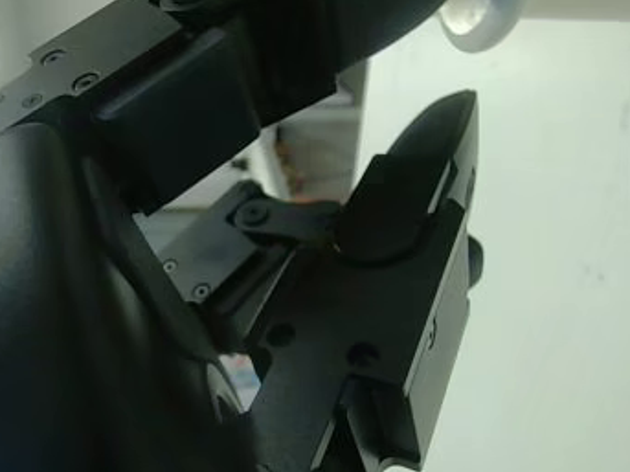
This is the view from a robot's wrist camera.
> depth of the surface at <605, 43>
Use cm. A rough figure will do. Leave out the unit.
27
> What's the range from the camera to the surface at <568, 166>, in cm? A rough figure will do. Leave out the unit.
29
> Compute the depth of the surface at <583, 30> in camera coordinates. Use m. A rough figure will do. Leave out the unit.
0.28
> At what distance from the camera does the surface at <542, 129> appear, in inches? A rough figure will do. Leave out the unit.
12
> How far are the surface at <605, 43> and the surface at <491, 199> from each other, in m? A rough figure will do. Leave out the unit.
0.12
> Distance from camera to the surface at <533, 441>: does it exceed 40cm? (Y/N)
N
